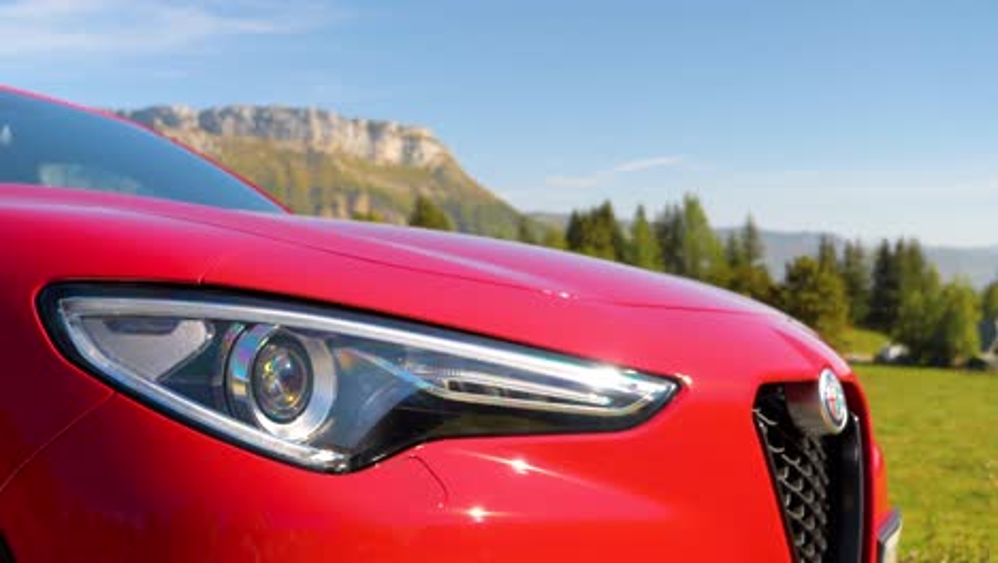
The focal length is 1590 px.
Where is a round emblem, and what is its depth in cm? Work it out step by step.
Location: (817, 406)
Endpoints: (798, 382), (839, 431)
Apparent size = √((839 - 798)² + (431 - 382)²) = 64 px
Actual size ≈ 6.9 cm
Depth = focal length × actual size / apparent size = 1590 × 6.9 / 64 = 171.4 cm
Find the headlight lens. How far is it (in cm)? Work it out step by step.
Location: (331, 376)
Endpoints: (54, 338), (651, 414)
Apparent size = √((651 - 54)² + (414 - 338)²) = 602 px
Actual size ≈ 56.6 cm
Depth = focal length × actual size / apparent size = 1590 × 56.6 / 602 = 149.5 cm
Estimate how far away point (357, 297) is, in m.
1.530
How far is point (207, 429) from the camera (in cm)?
143.7
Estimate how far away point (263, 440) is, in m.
1.448
